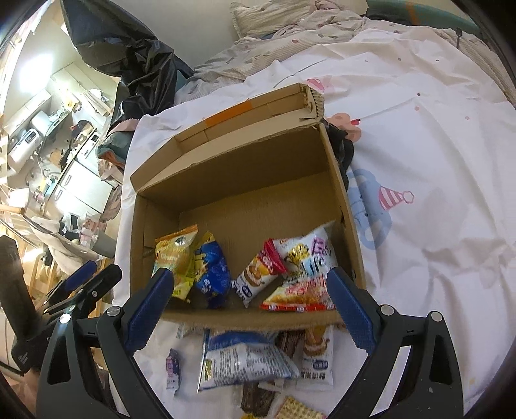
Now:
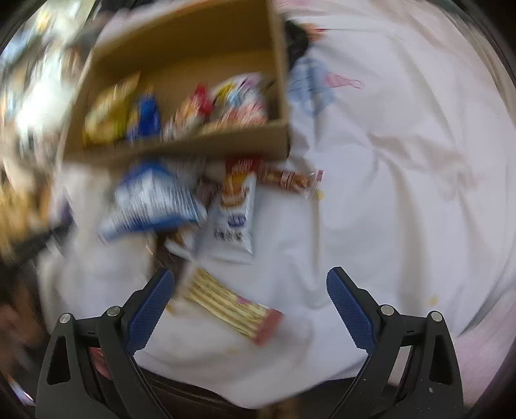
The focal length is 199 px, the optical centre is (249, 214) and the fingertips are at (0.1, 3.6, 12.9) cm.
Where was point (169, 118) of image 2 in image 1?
[239, 271]
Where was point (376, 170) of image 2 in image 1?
[432, 289]
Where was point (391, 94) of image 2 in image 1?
[439, 199]
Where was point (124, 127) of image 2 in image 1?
[193, 280]
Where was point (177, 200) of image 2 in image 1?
[273, 367]
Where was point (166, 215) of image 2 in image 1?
[265, 378]
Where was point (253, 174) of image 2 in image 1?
[331, 326]
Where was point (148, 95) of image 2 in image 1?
[210, 242]
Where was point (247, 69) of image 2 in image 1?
[306, 201]
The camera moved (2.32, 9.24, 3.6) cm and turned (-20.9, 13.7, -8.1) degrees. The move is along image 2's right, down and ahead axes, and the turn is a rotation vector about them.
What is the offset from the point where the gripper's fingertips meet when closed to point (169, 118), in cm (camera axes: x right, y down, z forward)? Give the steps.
Same point in image 1: (239, 271)
Lens distortion: too large to triangulate
Depth by eye ≈ 23.5 cm
Right of the camera ≈ -11.1 cm
Down from the camera ≈ -13.2 cm
From the fingertips = (right, down, depth) - fingertips = (-11.1, -13.2, 23.5) - (0.1, 3.6, 12.9) = (-11.2, -16.8, 10.6) cm
Between the fingers? no
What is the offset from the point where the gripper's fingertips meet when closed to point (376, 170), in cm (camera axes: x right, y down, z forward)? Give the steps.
Same point in image 1: (432, 289)
Lens distortion: too large to triangulate
Depth by eye ≈ 16.9 cm
Right of the camera ≈ 12.9 cm
Down from the camera ≈ -4.5 cm
From the fingertips = (right, down, depth) - fingertips = (12.9, -4.5, 16.9) - (0.1, 3.6, 12.9) = (12.8, -8.1, 4.0) cm
Between the fingers? no
